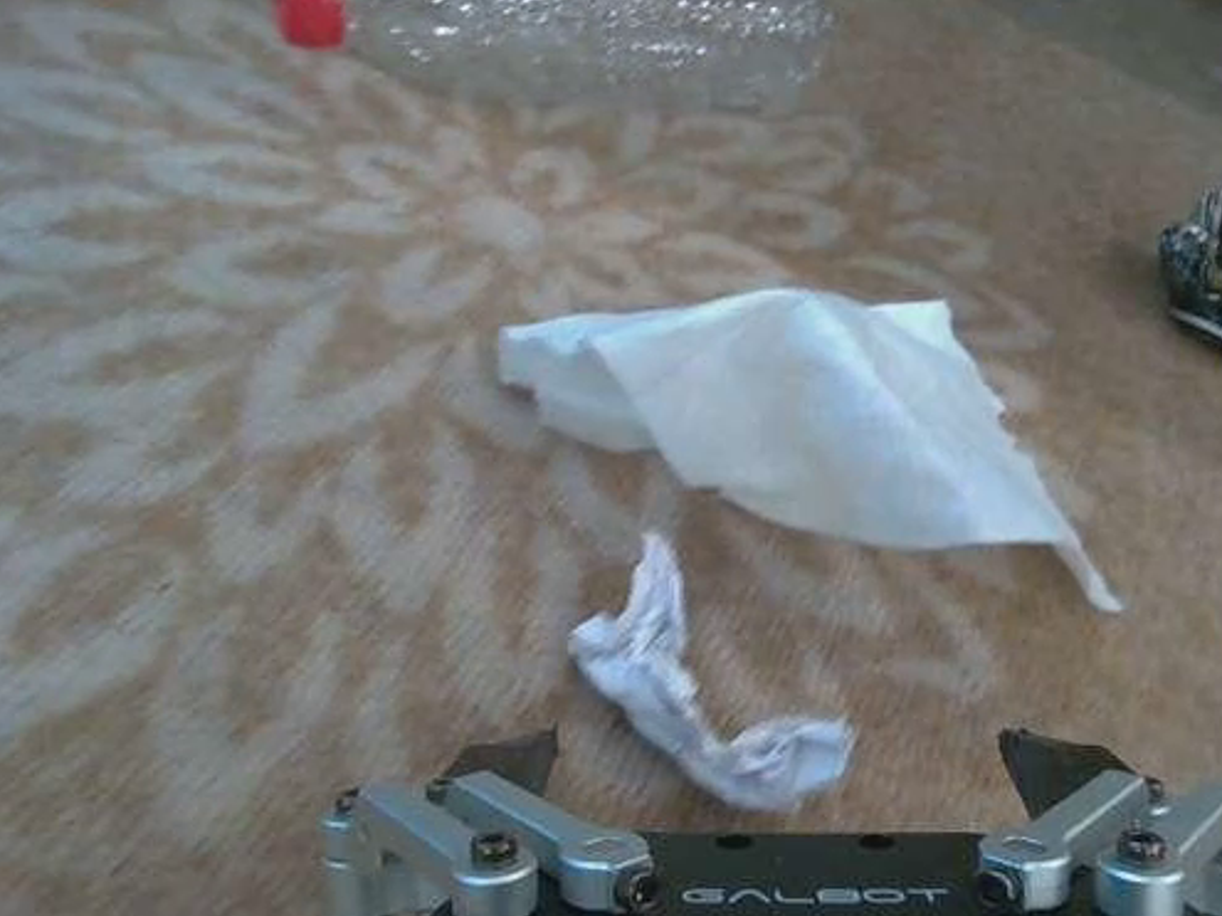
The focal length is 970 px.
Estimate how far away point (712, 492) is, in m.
0.294
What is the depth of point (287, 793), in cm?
20.2
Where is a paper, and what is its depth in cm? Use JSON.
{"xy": [628, 655], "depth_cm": 23.9}
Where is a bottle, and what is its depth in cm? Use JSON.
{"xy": [544, 16], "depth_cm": 38.0}
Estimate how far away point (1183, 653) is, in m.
0.312
